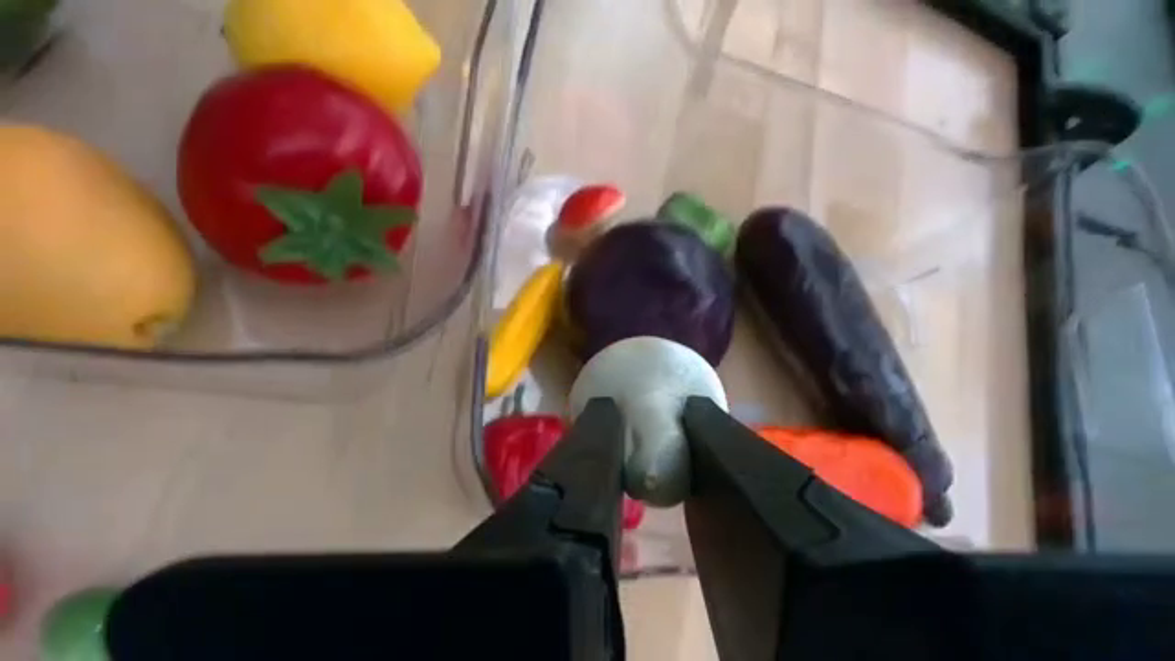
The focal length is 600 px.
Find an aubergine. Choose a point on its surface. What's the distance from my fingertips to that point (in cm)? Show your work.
Where the fingertips would meet: at (644, 434), depth: about 10.9 cm
Aubergine: at (801, 281), depth: about 25.4 cm
Ahead = object depth - fingertip depth = 25.4 - 10.9 = 14.5 cm
Right of the fingertips: about 8.1 cm
Down from the fingertips: about -4.0 cm
Straight-line distance = sqrt(ahead^2 + right^2 + down^2) = sqrt(14.5^2 + 8.1^2 + (-4.0)^2) = 17.1 cm
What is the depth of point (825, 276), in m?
0.26
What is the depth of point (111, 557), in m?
0.18
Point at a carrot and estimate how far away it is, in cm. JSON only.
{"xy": [854, 461], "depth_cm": 24.3}
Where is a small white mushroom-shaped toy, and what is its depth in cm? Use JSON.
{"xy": [650, 373], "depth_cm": 11.4}
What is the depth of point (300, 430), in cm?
20.8
